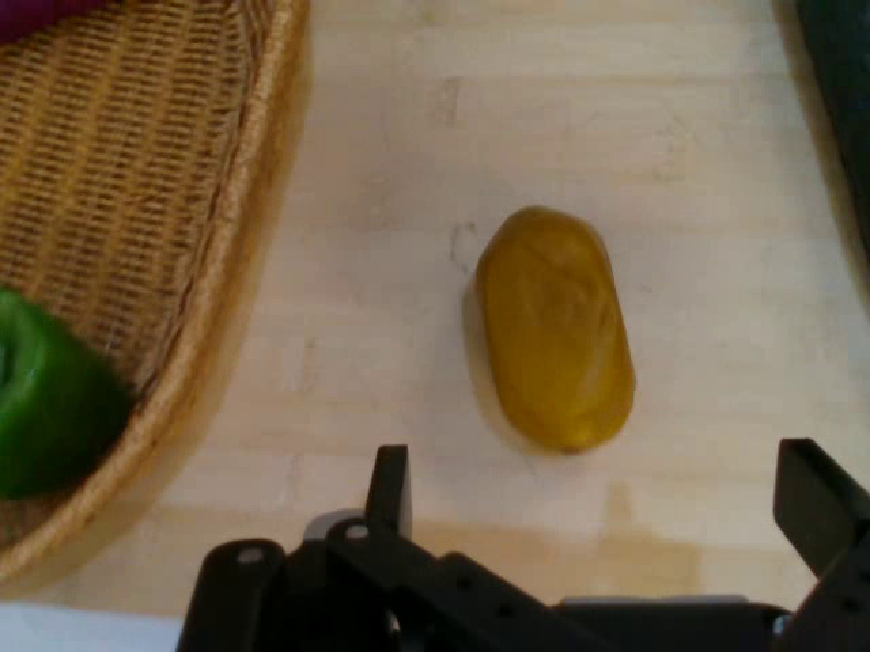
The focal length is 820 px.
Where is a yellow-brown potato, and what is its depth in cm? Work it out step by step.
Location: (553, 326)
Opposite edges: (524, 208), (582, 451)
Apparent span = sqrt((582 - 524)**2 + (451 - 208)**2) = 250 px
Physical span ~ 9.1 cm
Depth = focal length * physical span / apparent span = 820 * 9.1 / 250 = 29.8 cm
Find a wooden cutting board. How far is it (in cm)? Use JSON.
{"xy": [651, 122], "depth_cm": 35.2}
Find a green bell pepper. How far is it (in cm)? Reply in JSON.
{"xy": [48, 401], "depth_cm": 27.4}
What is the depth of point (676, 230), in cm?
33.7
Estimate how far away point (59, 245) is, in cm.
36.4
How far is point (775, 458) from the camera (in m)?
0.304
